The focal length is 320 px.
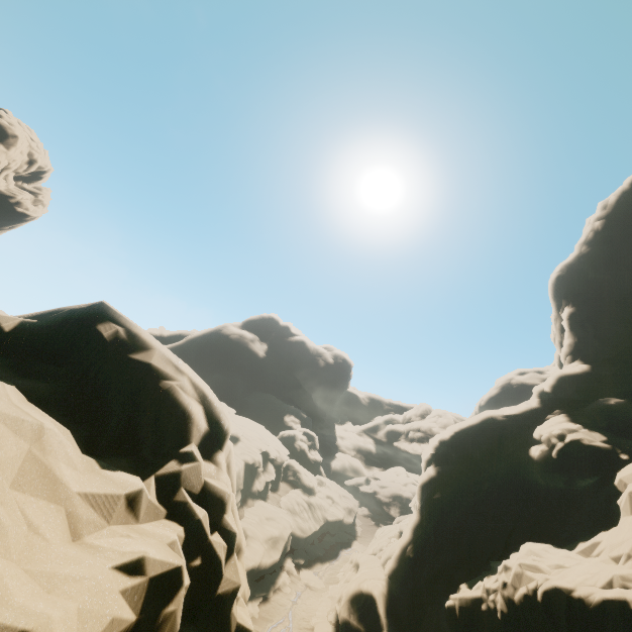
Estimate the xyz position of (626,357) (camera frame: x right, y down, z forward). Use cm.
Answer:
(2342, 322, 2418)

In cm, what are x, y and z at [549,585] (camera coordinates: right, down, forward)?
(953, 1101, 1308)

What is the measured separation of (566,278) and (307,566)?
38995mm

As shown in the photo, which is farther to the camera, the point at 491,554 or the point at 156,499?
the point at 491,554

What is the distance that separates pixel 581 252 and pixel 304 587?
41.1 meters

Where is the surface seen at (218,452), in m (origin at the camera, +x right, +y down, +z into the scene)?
(-1.82, 2.56, 6.03)

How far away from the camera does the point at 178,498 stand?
4637 mm

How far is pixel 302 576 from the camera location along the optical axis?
1274 inches

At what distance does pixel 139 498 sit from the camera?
3963mm

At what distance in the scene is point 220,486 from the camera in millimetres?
5426

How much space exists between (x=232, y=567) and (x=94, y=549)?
2.56 meters

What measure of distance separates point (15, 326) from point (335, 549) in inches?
1800

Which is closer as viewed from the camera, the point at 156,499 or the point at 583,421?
the point at 156,499

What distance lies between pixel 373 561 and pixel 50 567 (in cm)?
3239

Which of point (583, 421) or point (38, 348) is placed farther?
point (583, 421)

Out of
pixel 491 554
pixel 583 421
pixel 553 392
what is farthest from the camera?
pixel 553 392

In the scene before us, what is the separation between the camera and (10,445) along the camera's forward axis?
2.84 meters

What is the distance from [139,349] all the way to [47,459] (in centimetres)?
230

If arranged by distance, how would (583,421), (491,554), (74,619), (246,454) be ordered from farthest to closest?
1. (246,454)
2. (583,421)
3. (491,554)
4. (74,619)

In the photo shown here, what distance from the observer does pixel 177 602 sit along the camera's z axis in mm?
3696

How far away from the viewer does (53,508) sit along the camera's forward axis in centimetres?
300

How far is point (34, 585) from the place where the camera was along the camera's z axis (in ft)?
7.69

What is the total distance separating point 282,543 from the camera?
3121 cm
